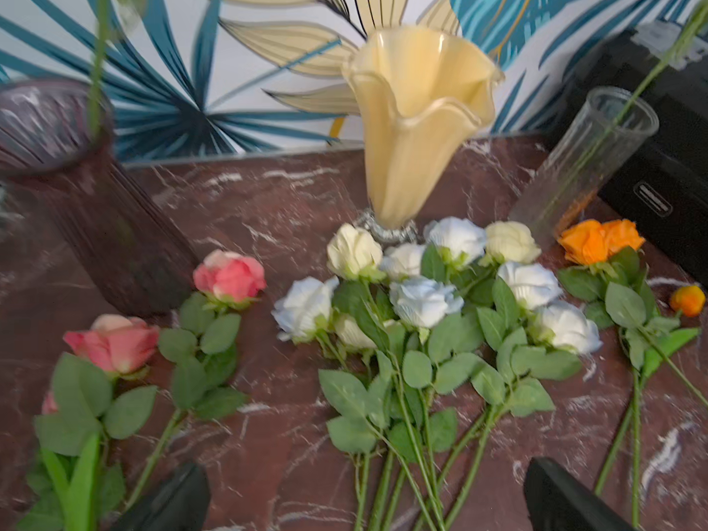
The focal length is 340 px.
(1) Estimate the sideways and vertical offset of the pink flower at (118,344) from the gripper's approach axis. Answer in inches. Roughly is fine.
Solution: Left 10 in and down 4 in.
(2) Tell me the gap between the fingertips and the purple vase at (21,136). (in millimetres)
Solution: 345 mm.
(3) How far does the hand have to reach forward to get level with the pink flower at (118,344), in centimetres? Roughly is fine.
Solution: 21 cm.
